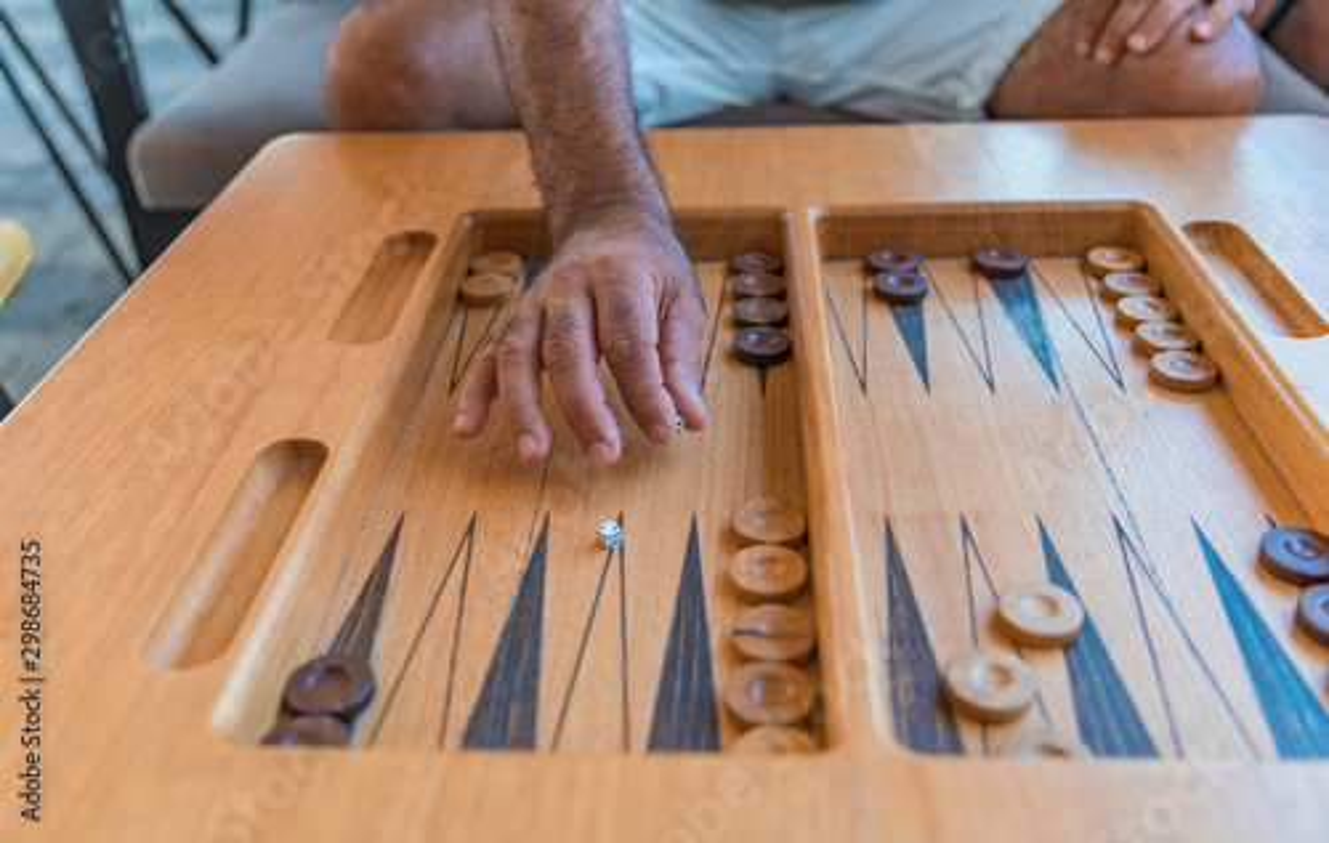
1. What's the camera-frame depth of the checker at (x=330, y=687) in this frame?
629 mm.
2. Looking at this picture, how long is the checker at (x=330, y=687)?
32 mm.
